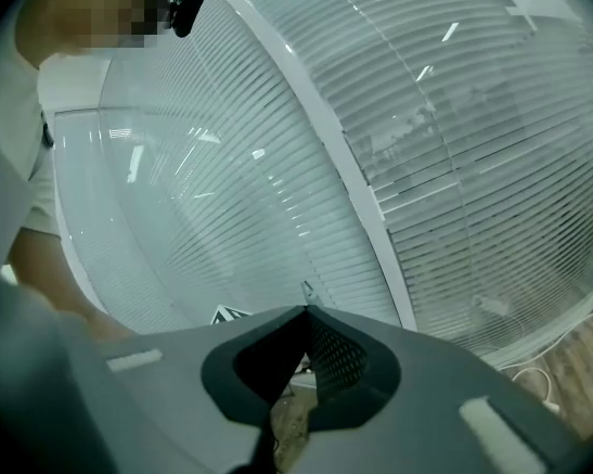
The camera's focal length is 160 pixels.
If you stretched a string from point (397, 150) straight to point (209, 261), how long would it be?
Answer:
~65.1 cm
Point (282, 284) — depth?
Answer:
~47.7 cm
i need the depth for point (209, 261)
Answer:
~57.5 cm
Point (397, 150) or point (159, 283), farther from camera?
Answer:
Point (159, 283)
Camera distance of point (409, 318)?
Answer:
~32.7 cm
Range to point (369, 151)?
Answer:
~24.5 cm
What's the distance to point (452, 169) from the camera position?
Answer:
~19.9 cm
